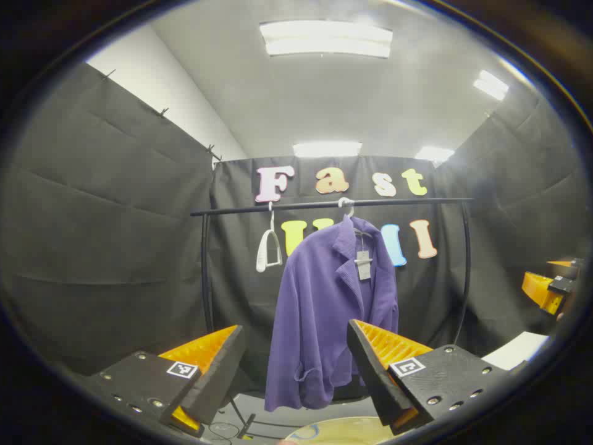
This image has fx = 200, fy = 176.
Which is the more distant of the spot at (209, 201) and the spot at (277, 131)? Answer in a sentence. Of the spot at (209, 201) and the spot at (277, 131), the more distant from the viewpoint is the spot at (277, 131).
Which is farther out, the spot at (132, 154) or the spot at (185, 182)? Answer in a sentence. As for the spot at (132, 154) and the spot at (185, 182), the farther away is the spot at (185, 182).
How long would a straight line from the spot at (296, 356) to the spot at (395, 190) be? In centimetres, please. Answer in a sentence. The spot at (296, 356) and the spot at (395, 190) are 124 cm apart.
